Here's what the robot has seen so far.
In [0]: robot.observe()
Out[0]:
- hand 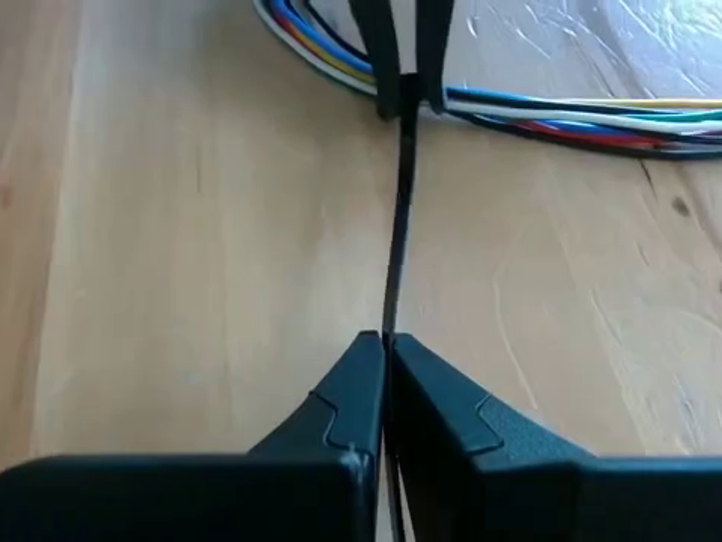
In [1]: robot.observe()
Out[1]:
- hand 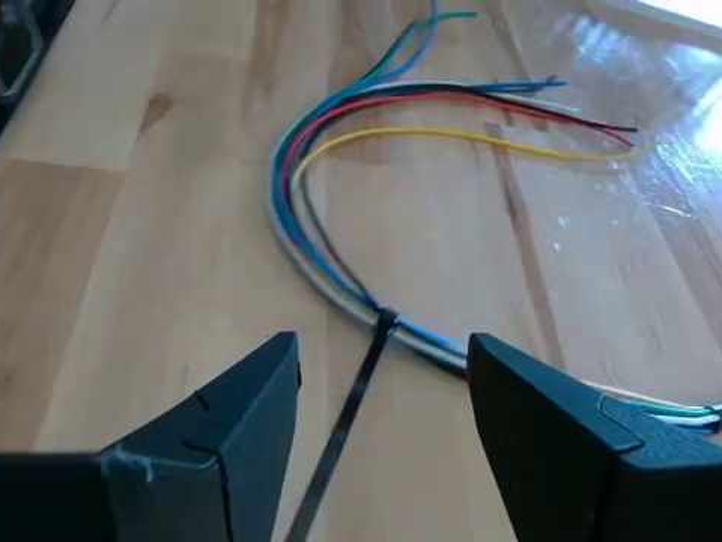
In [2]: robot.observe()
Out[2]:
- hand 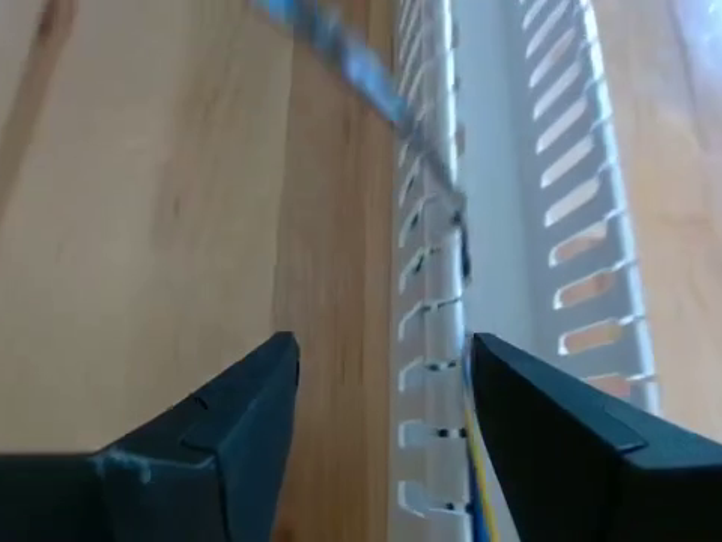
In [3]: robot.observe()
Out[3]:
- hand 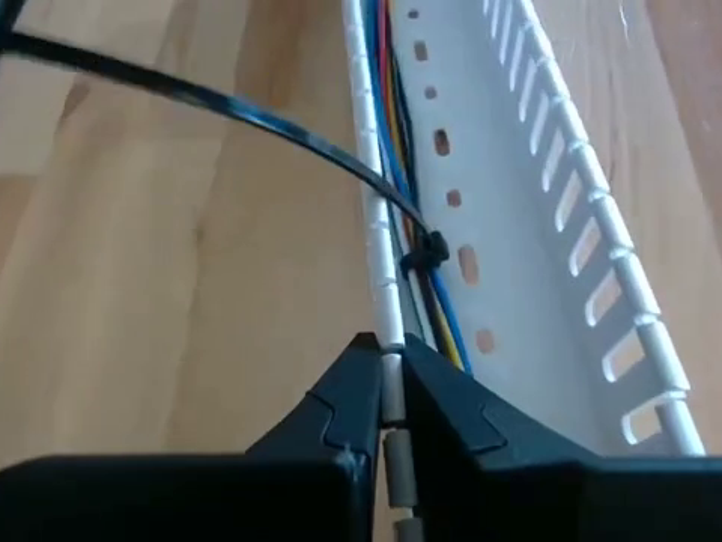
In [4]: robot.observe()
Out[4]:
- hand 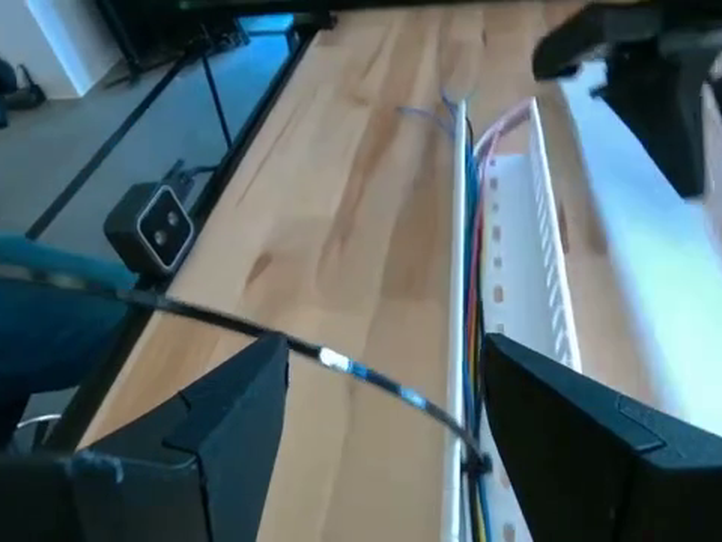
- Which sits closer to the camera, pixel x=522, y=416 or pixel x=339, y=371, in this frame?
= pixel x=522, y=416
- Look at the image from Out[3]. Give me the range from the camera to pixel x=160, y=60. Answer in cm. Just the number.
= 23.2
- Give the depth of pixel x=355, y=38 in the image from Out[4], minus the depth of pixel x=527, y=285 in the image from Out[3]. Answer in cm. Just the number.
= 37.7
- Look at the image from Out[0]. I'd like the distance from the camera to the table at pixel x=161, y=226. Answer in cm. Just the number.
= 12.8
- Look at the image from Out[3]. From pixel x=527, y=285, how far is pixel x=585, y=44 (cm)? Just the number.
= 11.4
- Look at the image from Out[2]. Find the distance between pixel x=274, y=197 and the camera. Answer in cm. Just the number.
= 15.9
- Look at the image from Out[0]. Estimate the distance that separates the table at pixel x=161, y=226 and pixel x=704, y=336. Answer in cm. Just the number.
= 14.0
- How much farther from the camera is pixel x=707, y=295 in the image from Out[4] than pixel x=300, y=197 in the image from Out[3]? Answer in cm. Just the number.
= 7.8
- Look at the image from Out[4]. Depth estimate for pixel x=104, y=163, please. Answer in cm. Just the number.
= 185.8
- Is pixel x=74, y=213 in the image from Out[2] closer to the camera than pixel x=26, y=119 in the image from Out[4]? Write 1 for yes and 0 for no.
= 1
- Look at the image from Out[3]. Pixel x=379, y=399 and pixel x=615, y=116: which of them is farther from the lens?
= pixel x=615, y=116
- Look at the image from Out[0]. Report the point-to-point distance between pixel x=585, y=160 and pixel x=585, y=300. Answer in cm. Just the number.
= 4.6
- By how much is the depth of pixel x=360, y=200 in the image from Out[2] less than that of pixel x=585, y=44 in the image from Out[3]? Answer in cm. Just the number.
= 3.5
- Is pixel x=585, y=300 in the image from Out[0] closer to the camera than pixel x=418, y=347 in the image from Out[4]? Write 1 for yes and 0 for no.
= 1
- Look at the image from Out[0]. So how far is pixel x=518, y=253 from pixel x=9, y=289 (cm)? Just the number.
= 12.9
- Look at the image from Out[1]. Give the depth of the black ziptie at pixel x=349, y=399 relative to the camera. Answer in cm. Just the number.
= 16.8
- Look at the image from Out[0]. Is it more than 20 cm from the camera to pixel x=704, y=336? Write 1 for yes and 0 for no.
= 0
